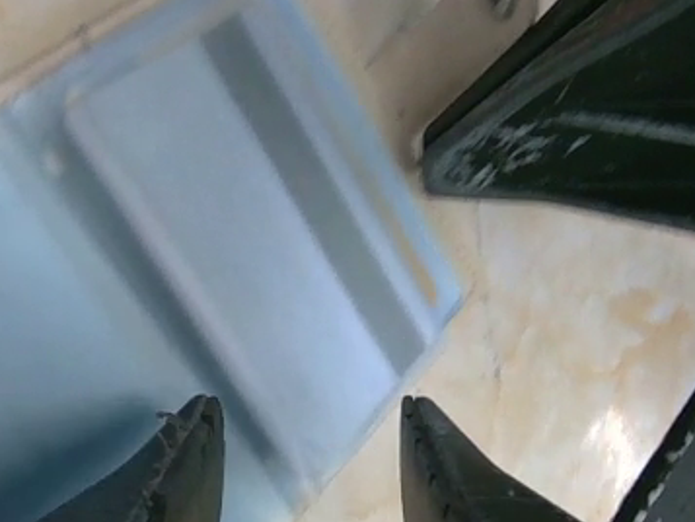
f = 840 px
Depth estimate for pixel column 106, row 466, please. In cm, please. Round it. Estimated at 15 centimetres.
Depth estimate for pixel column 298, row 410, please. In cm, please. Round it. Estimated at 18 centimetres.
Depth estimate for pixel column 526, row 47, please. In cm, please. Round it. Estimated at 18 centimetres.
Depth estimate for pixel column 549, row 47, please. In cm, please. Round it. Estimated at 18 centimetres.
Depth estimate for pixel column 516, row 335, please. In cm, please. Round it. Estimated at 24 centimetres.
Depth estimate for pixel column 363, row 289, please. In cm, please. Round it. Estimated at 19 centimetres.
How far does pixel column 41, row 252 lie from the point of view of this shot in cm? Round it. 15 centimetres, roughly.
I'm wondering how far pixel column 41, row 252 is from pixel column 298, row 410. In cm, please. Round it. Around 6 centimetres.
